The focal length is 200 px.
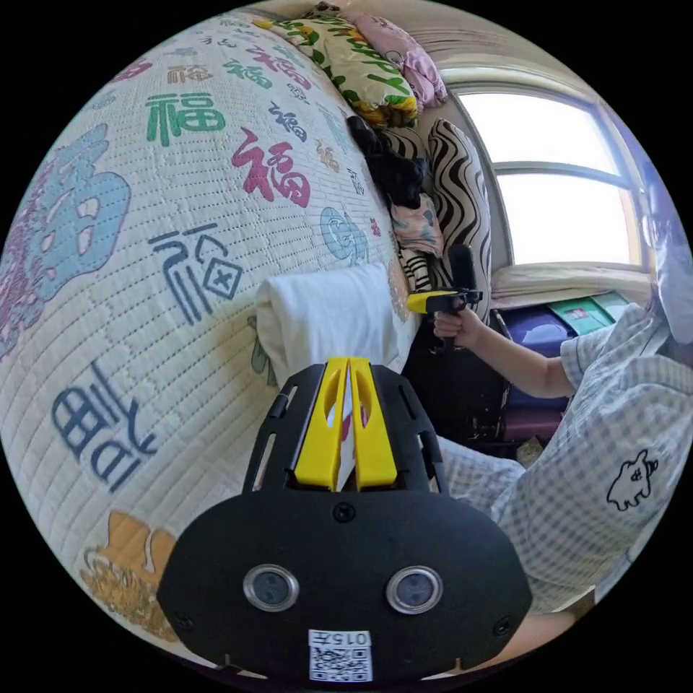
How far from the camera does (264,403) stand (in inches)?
7.44

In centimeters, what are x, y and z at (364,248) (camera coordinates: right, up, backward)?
(3.0, 21.8, -39.3)

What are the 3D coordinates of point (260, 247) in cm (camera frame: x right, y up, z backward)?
(-9.3, 10.8, -18.1)

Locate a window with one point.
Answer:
(564, 180)

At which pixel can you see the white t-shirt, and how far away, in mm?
(325,317), 195 mm

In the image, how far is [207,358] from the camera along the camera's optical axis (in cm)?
14.0

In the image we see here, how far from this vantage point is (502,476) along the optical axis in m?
0.352

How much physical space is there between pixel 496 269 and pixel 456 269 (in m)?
1.114

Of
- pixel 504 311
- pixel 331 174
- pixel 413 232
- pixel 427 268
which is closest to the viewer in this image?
pixel 331 174

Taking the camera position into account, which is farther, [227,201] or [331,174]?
[331,174]

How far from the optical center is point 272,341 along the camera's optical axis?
181 millimetres

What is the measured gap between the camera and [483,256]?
26.75 inches

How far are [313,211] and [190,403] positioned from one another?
0.284 m

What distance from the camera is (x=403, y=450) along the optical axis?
68 millimetres

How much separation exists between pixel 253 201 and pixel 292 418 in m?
0.224

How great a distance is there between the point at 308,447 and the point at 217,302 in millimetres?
147

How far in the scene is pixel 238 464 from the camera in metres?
0.157

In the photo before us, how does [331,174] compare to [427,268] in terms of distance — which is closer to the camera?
[331,174]

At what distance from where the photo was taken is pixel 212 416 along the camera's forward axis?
14.1cm

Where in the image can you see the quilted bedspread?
[144,238]
